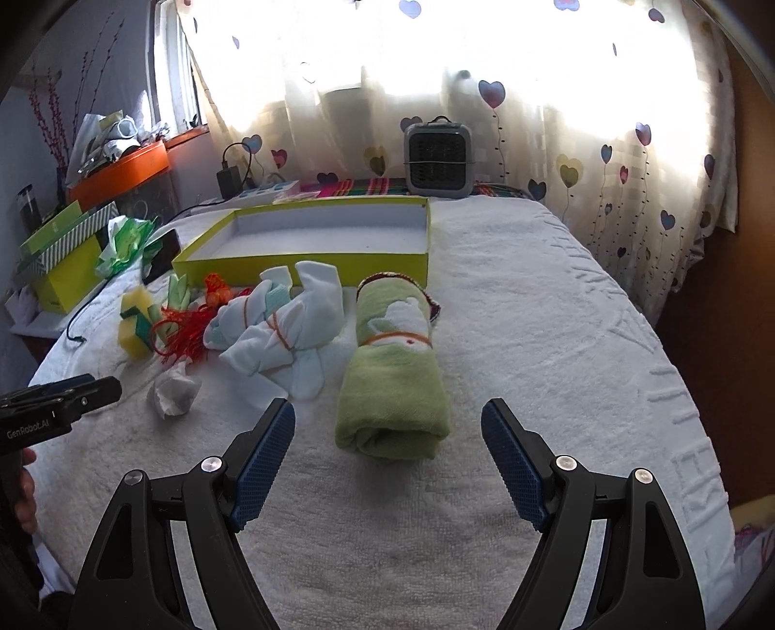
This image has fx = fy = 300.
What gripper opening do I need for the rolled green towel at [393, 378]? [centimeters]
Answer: 4.6 centimeters
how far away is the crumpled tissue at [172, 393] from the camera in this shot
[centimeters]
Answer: 15.7 centimeters
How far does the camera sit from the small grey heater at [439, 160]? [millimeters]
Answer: 427 millimeters
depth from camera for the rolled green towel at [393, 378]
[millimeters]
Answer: 135 millimeters
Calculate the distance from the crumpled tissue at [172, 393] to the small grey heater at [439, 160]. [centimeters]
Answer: 47.2 centimeters
